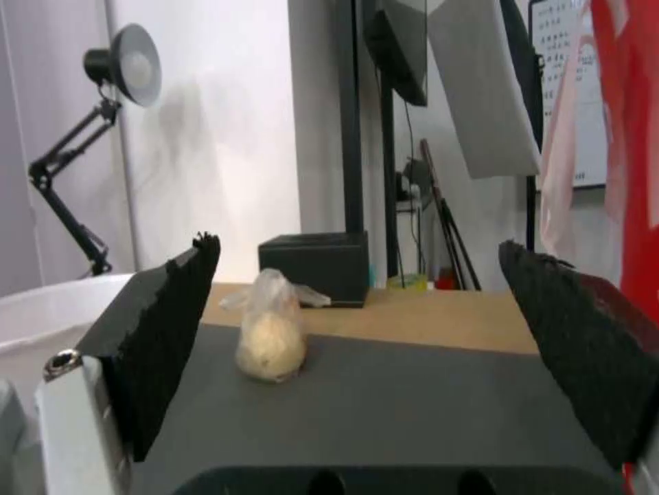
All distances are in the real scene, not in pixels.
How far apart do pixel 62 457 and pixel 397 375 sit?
37.3 cm

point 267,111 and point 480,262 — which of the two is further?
point 480,262

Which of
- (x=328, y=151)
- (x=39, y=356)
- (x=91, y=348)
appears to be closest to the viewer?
(x=91, y=348)

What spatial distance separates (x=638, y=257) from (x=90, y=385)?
0.677 ft

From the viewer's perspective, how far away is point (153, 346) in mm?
81

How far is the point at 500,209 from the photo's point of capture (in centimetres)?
280.9

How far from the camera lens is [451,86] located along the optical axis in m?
1.73

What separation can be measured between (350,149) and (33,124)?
1.00 meters

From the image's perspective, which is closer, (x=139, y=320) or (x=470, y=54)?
(x=139, y=320)

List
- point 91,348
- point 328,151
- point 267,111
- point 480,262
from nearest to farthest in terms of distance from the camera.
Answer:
point 91,348 → point 267,111 → point 328,151 → point 480,262

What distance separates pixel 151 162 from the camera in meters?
0.94

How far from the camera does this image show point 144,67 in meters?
0.73

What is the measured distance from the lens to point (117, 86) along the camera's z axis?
69.1 centimetres

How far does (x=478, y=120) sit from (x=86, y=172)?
1.65 metres

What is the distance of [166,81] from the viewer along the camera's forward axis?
89.1 centimetres

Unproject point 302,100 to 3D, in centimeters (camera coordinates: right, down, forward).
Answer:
(-6.9, -26.3, 80.0)

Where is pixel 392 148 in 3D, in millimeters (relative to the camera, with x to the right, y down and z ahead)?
(249, -300, 1358)

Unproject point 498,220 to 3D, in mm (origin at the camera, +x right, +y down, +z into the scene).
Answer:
(1423, -167, 2828)

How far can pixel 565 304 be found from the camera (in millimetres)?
90

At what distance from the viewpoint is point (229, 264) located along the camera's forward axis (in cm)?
88.0

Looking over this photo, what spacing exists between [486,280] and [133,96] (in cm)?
287.5

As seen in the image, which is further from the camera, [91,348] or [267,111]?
[267,111]

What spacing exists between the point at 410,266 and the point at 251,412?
1.67 meters
